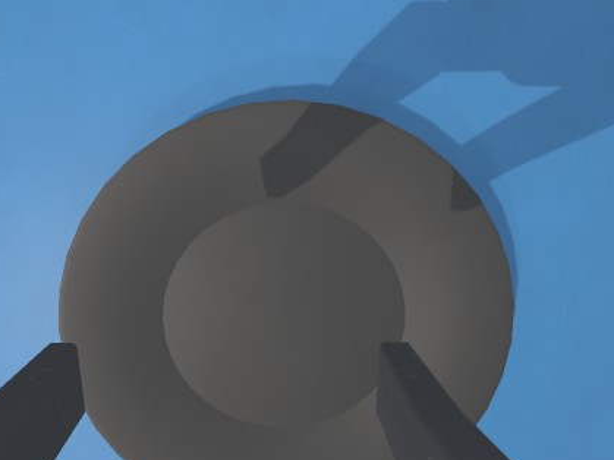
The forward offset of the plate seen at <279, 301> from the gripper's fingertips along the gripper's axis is 10.4 centimetres.
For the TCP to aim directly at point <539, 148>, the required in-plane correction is 14.4 centimetres to the right and 5.3 centimetres up.
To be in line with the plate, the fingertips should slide 1.7 centimetres to the right.
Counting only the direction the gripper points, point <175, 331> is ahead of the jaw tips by 10.4 centimetres.
